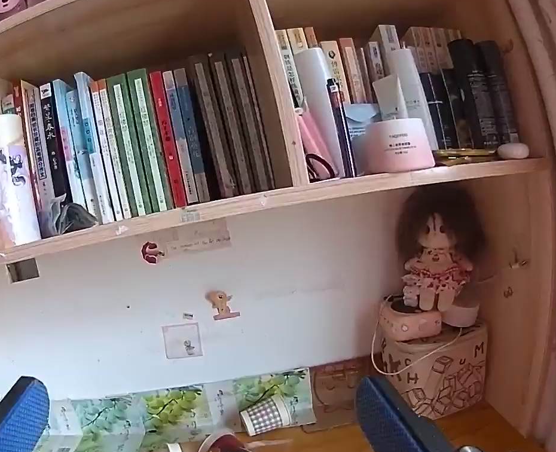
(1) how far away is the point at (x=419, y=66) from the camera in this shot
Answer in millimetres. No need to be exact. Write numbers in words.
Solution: Five hundred eighteen millimetres.
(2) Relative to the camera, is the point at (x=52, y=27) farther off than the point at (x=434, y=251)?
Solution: Nope.
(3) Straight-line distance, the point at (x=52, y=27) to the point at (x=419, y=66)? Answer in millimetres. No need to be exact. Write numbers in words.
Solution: Five hundred twenty-four millimetres.
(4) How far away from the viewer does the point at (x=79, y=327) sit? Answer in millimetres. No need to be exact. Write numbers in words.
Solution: Six hundred thirty-eight millimetres.
